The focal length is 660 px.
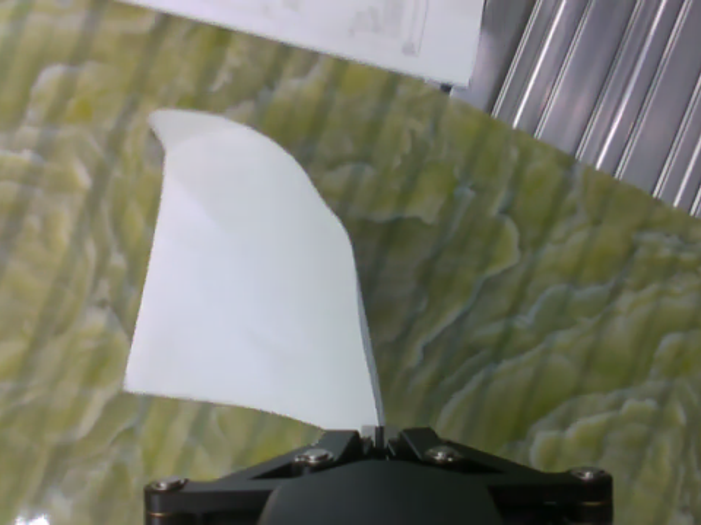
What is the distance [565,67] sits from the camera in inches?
20.02

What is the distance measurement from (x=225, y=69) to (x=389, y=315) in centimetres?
21.2

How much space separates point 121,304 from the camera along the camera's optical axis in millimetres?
466

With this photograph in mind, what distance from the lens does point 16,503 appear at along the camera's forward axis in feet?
1.53

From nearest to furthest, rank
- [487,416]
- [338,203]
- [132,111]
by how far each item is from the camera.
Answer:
[132,111] < [338,203] < [487,416]

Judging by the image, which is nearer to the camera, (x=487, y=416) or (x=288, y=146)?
(x=288, y=146)

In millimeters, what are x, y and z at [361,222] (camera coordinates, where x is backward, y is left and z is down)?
(-490, -8, -30)

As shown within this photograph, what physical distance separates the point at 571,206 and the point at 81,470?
0.41 m

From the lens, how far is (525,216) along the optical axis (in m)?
0.51

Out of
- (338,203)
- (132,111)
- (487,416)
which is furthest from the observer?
(487,416)

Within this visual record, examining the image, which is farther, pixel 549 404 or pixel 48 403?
pixel 549 404

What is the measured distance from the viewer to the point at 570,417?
0.54 m

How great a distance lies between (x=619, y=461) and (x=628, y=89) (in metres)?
0.31

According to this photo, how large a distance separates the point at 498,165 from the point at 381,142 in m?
0.10

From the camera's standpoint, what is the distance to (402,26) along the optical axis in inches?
18.85

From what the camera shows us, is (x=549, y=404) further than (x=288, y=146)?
Yes

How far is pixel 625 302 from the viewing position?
0.54 m

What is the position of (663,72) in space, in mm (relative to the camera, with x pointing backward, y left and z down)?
(-525, -256, -156)

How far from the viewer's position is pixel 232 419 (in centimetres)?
48.6

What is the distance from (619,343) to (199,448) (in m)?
0.34

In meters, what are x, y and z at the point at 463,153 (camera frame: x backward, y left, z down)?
(-0.499, -0.086, -0.083)

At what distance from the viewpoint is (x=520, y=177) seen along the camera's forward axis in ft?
1.67

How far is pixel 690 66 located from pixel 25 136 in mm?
503
